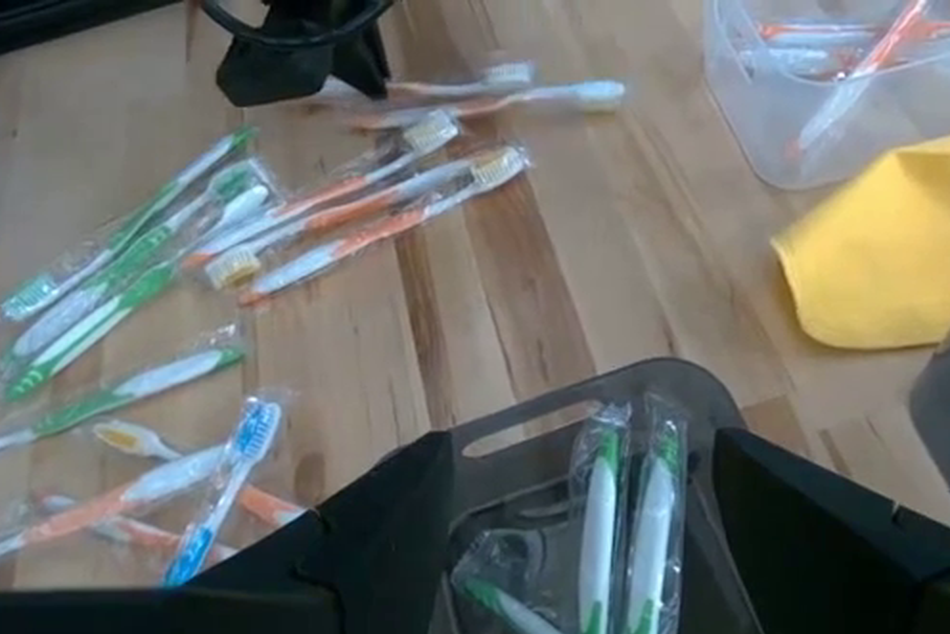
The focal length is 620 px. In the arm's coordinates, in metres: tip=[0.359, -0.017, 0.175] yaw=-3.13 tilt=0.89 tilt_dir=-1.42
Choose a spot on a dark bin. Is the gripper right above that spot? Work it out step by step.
Dark bin: at (579, 556)
Going straight down, the gripper lands at: (627, 570)
Error right in the picture ≈ -0.017 m
Error up in the picture ≈ 0.007 m
Picture right, in the arm's axes = (cos(yaw), sin(yaw)) = (cos(-3.13), sin(-3.13)) = (-1.000, -0.012)
Picture up, in the arm's axes = (-sin(yaw), cos(yaw)) = (0.012, -1.000)
Move = error right × picture right + error up × picture up = -0.017 × (-1.000, -0.012) + 0.007 × (0.012, -1.000) = (0.017, -0.007) m
Goal = tip + move = (0.359, -0.017) + (0.017, -0.007) = (0.376, -0.024) m
Length of the move = √(0.017² + (-0.007)²) = 0.018 m
Lined up (within 0.02 m)? 0.018 < 0.02, so yes
